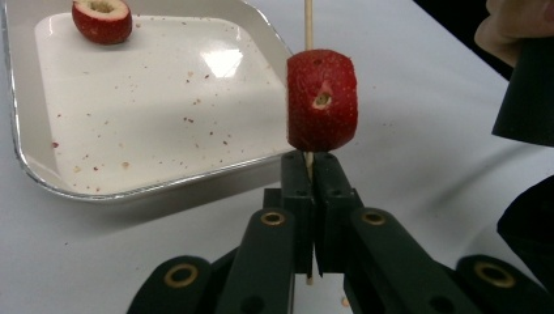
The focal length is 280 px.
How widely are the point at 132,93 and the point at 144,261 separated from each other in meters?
0.090

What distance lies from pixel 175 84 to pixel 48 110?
0.062m

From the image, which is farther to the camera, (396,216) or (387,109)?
(387,109)

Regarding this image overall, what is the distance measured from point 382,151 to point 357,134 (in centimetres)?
2.1

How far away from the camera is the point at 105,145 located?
0.130m

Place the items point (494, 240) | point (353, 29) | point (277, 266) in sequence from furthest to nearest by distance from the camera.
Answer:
point (353, 29)
point (494, 240)
point (277, 266)

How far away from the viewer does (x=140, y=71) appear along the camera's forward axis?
16.3cm

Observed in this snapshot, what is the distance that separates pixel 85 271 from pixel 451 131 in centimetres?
27.0

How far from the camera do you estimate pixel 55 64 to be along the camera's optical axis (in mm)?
147

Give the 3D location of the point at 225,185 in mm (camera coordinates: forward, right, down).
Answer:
(142, -26, 14)

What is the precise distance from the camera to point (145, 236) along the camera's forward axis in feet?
0.382

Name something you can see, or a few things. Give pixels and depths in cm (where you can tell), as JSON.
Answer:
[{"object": "thin wooden skewer", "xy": [310, 26]}, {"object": "shallow white tray", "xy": [149, 187], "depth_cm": 11.0}]

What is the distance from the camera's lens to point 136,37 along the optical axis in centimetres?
17.9

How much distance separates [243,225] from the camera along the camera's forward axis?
0.133 m

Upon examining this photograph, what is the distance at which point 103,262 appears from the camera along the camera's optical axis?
0.349 ft

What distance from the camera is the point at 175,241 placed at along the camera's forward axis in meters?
0.119

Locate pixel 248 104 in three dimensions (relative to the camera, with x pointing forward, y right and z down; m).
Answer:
(0.178, -0.018, -0.033)

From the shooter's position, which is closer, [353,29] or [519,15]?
[519,15]
